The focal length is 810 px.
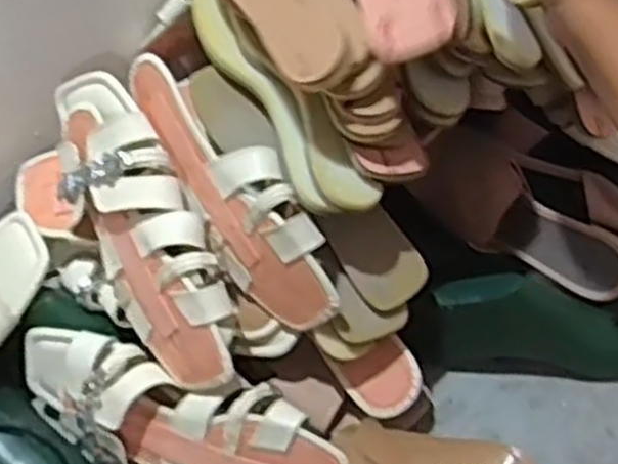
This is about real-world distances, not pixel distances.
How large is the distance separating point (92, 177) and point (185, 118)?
0.271ft

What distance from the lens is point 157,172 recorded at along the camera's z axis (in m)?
0.649

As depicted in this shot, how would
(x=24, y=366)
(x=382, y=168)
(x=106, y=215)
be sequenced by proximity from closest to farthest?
1. (x=382, y=168)
2. (x=106, y=215)
3. (x=24, y=366)

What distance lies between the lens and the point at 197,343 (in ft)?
2.108

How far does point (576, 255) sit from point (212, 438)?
1.071ft

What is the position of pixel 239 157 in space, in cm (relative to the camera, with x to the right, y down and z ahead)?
(-4.9, -5.7, 62.3)

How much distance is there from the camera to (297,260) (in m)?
0.614

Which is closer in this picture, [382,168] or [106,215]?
[382,168]

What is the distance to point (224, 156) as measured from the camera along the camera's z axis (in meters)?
0.628

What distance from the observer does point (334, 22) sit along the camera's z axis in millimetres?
548

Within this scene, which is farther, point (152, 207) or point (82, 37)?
point (82, 37)

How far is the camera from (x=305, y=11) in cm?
56.1

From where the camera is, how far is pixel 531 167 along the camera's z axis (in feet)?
2.465

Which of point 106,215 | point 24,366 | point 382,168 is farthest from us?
point 24,366

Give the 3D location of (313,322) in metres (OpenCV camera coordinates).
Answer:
(0.006, 0.066, 0.638)

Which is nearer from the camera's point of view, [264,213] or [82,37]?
[264,213]

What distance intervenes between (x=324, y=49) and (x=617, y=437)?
1.302ft

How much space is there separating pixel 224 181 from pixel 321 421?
211 millimetres

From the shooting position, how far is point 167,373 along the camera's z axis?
2.226 ft

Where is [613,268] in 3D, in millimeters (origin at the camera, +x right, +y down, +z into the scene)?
(258, 33, 668)

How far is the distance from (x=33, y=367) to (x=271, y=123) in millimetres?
282

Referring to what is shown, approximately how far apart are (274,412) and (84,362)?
152mm

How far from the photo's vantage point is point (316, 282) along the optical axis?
0.616m
